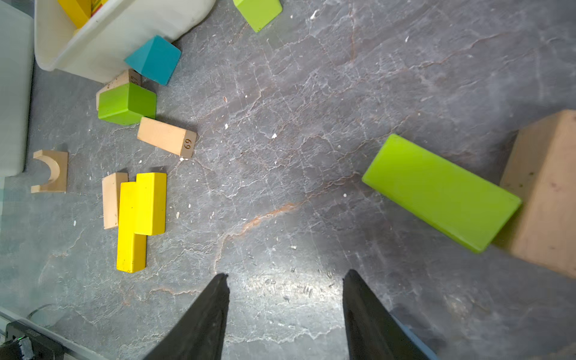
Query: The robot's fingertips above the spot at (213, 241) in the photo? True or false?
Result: false
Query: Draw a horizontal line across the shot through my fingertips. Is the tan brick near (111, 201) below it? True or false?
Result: false
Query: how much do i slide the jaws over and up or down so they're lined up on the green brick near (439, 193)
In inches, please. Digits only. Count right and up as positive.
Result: [+2.9, +1.5]
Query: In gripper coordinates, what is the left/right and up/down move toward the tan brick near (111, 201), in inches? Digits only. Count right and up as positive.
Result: [-8.1, -1.8]
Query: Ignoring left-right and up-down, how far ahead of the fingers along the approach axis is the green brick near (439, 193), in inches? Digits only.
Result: 0.8
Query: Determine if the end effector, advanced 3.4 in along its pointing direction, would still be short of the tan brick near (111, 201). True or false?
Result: true
